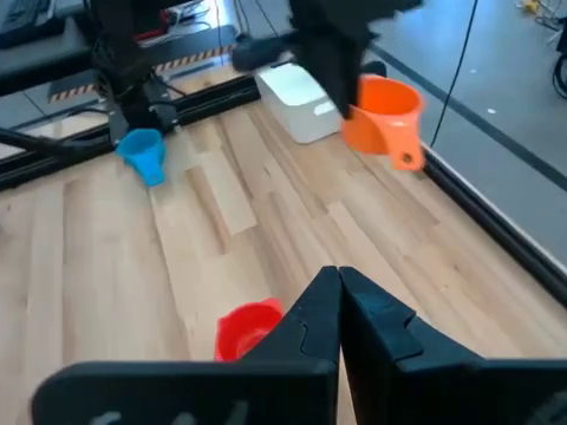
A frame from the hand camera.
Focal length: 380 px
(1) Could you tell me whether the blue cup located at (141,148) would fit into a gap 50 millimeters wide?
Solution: no
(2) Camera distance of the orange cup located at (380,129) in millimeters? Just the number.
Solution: 356
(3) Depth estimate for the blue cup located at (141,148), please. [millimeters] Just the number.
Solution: 668
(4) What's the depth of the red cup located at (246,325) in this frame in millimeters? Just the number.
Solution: 405
